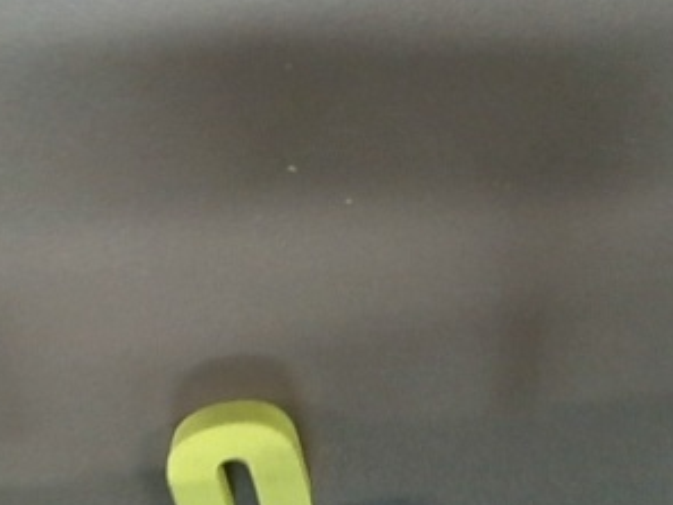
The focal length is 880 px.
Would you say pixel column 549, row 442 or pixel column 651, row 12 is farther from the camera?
pixel column 549, row 442
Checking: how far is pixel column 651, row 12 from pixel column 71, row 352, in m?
0.111
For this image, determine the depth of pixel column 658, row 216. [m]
0.151
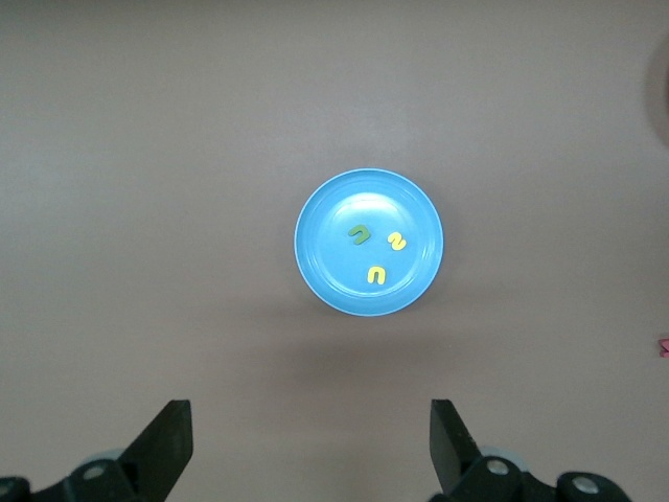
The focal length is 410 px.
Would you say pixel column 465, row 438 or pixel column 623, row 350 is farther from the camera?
pixel column 623, row 350
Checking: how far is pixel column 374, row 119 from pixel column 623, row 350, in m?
0.468
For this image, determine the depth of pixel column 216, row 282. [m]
0.582
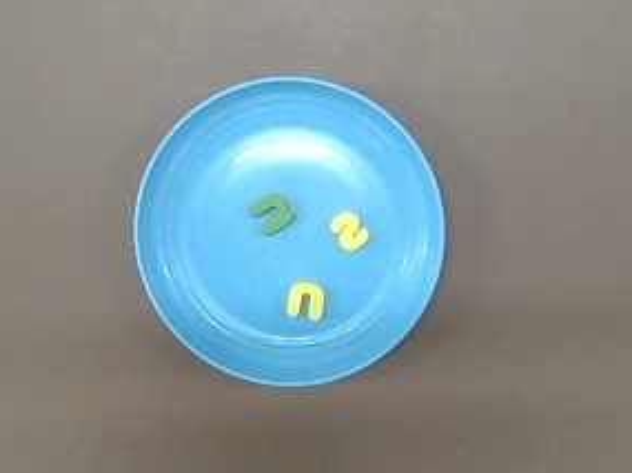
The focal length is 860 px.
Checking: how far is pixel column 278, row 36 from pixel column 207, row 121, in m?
0.071
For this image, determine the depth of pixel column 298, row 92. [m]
0.543
